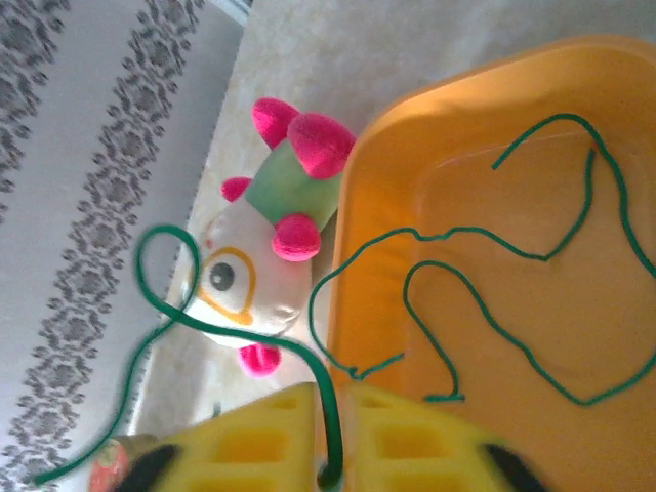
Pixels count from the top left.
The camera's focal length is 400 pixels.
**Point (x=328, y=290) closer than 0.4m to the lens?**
Yep.

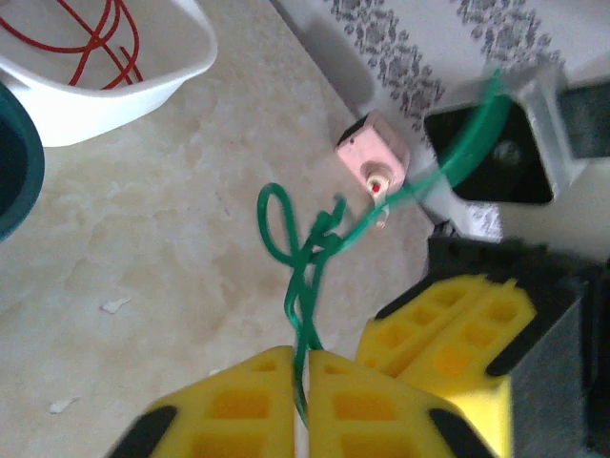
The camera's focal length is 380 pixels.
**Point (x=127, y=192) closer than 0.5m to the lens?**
Yep.

